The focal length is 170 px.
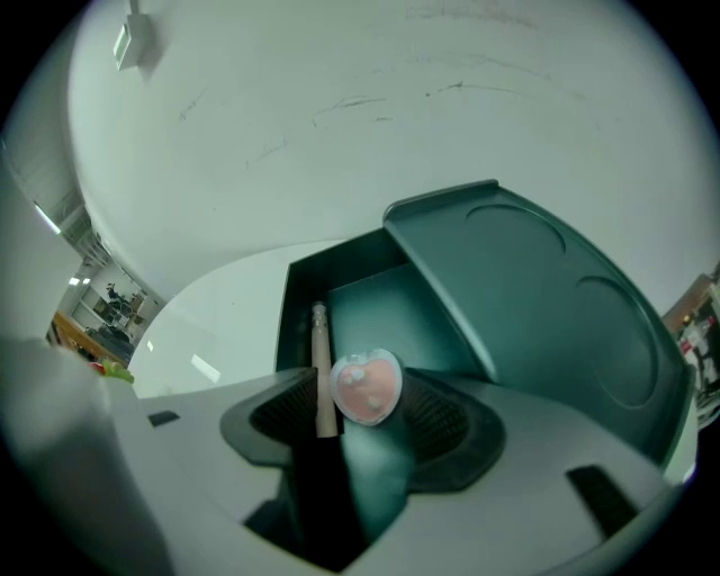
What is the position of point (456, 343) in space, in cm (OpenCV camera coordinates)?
(7.6, 4.4, 11.9)

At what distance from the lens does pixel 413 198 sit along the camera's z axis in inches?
5.46

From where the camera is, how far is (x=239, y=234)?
324mm

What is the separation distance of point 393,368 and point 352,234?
0.700 ft

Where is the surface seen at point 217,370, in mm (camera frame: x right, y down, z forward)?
(-184, 108, 170)

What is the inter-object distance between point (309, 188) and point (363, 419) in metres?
0.275

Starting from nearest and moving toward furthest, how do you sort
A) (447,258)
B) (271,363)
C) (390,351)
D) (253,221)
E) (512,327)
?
(512,327) < (447,258) < (390,351) < (271,363) < (253,221)

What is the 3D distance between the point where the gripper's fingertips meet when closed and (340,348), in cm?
4.3

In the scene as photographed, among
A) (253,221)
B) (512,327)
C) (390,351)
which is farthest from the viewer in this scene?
(253,221)

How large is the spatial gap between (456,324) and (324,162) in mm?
233

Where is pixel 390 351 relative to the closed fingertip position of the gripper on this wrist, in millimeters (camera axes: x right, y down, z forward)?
(33, -1, 26)

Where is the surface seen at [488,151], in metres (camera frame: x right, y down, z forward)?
(0.144, -0.152, 0.130)

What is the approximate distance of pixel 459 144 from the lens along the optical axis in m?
0.137

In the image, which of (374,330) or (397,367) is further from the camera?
(374,330)

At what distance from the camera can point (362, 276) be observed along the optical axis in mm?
188

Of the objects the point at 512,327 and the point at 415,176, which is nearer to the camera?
the point at 512,327

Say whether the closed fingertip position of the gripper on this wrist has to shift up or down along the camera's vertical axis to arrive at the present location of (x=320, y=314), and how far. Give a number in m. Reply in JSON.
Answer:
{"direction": "up", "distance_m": 0.026}

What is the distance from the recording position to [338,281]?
187 millimetres

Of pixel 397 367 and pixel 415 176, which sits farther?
pixel 415 176

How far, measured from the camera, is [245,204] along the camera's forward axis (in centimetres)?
26.0

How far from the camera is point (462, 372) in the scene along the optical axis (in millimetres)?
109

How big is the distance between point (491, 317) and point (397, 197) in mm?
192

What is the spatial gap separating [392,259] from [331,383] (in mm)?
133

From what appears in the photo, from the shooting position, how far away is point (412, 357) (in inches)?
4.90

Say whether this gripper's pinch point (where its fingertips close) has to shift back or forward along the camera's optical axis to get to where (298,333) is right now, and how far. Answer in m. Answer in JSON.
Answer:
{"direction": "forward", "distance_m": 0.029}

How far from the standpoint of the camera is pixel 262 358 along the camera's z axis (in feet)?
0.552

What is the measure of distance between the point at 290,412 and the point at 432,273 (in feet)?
0.364
